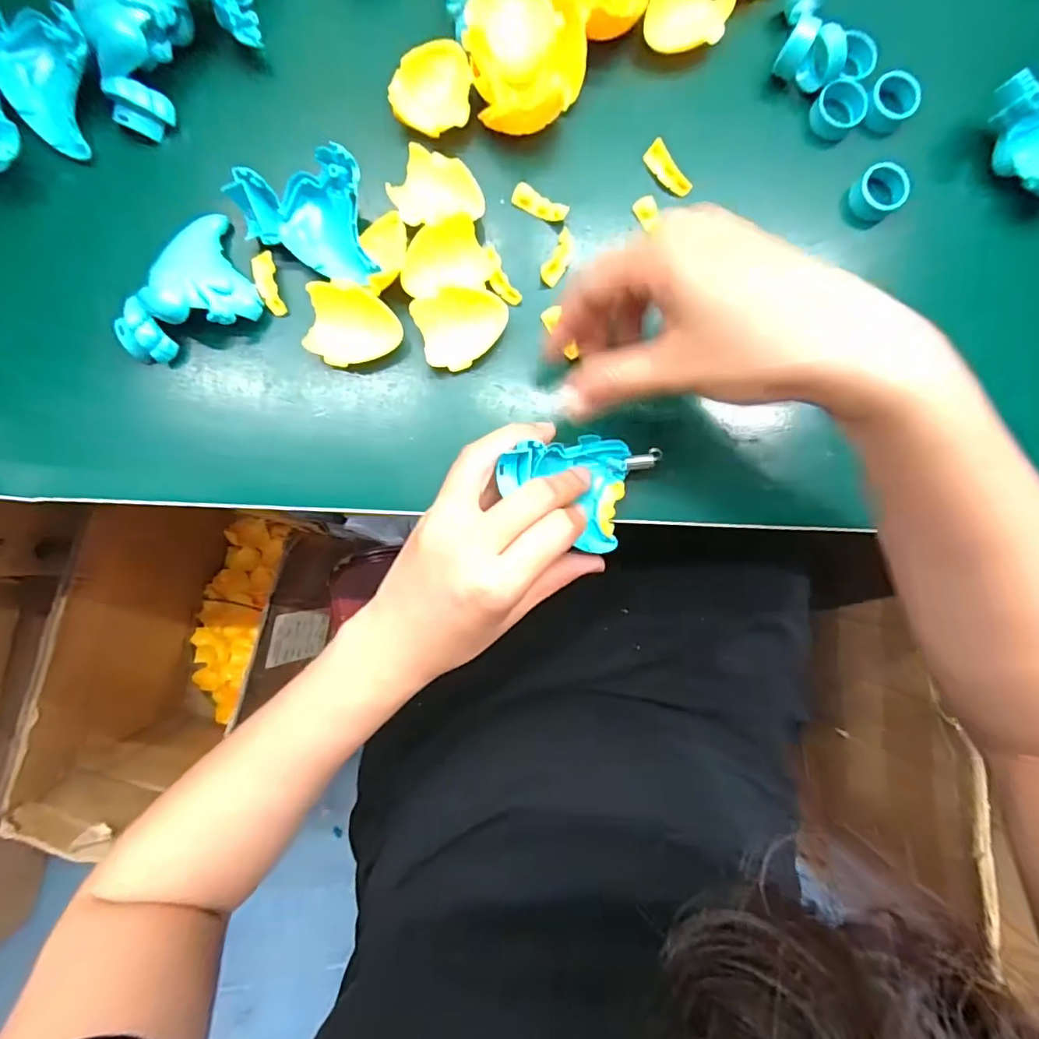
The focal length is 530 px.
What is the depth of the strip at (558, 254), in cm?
27.6
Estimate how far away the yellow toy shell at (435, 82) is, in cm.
27.2
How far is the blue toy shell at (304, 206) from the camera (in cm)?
25.6
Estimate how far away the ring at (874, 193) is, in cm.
28.5
